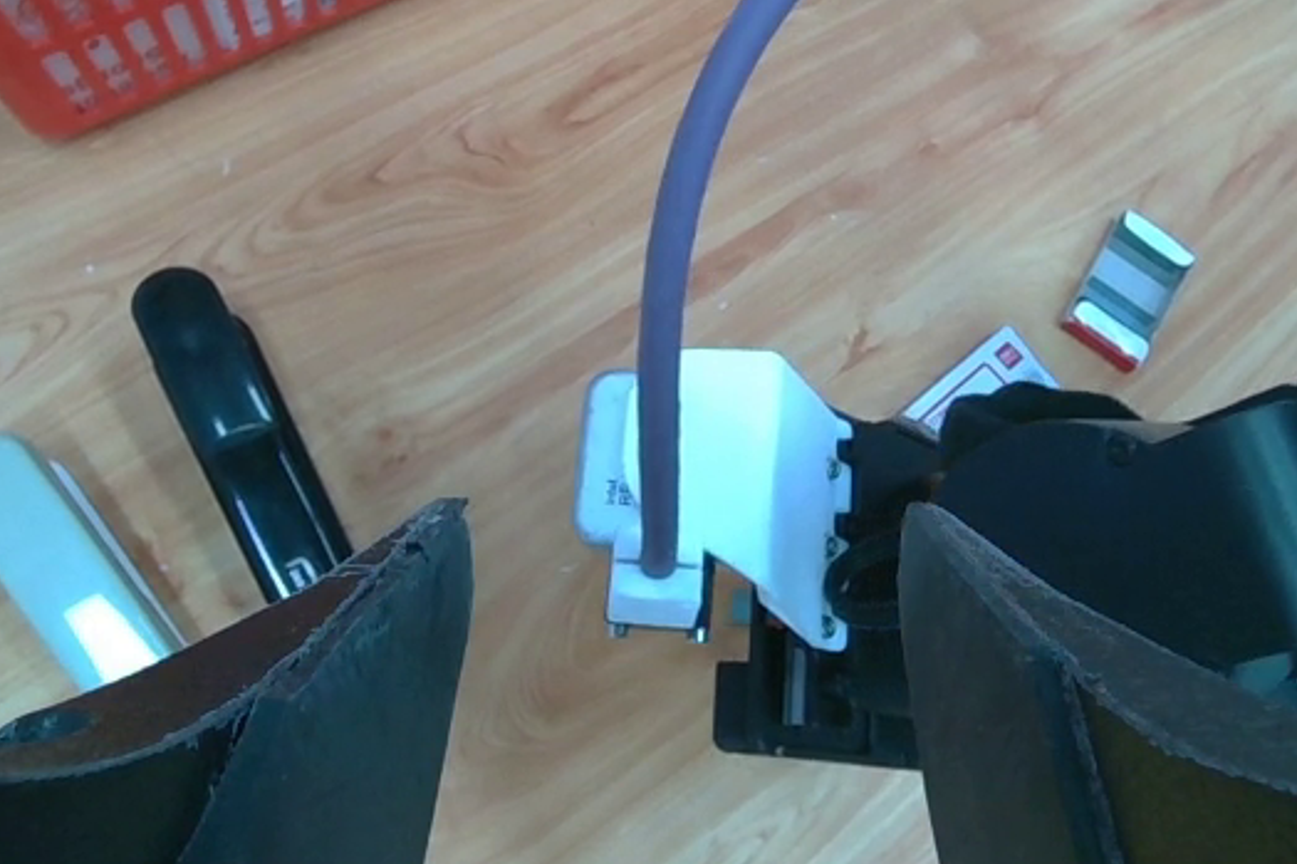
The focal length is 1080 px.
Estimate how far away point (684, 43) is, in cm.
48.9
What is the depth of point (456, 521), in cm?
13.4
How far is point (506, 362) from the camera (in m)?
0.420
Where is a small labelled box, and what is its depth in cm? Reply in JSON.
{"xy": [1142, 261], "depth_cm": 49.1}
